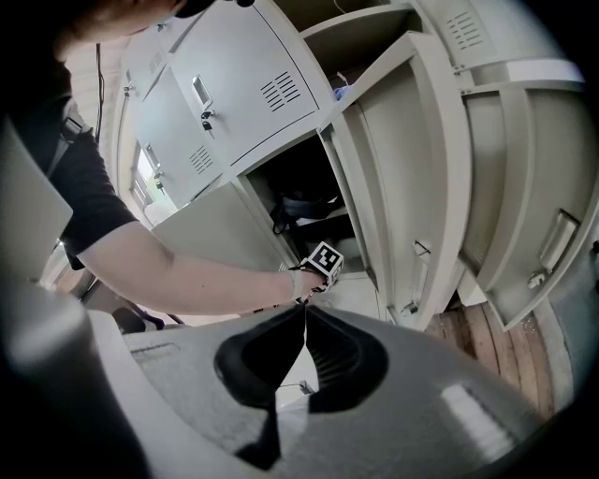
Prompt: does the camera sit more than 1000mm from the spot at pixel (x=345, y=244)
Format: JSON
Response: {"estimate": false}

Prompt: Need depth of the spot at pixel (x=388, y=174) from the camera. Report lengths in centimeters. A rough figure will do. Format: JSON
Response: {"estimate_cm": 13}

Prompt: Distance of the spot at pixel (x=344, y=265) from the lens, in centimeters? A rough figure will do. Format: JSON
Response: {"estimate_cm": 52}

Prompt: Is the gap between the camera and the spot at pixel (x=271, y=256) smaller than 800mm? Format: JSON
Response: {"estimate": true}

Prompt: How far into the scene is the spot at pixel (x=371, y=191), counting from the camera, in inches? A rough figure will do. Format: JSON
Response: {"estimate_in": 6}

